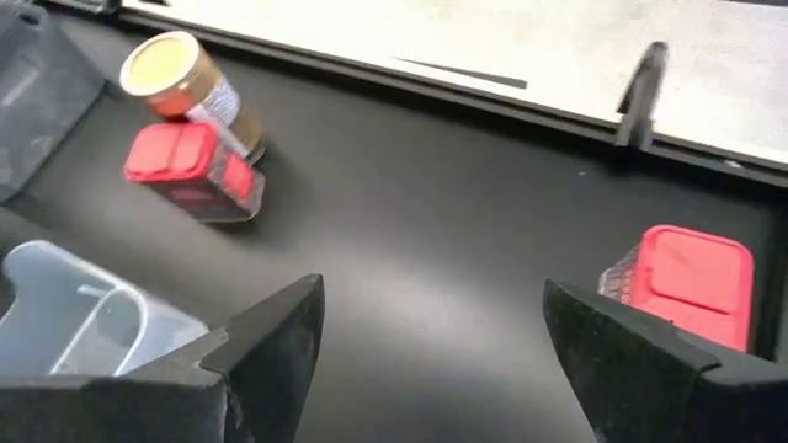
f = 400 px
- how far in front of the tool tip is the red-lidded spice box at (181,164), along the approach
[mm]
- 187 millimeters.
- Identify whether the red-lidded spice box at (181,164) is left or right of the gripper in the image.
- I'm going with left.
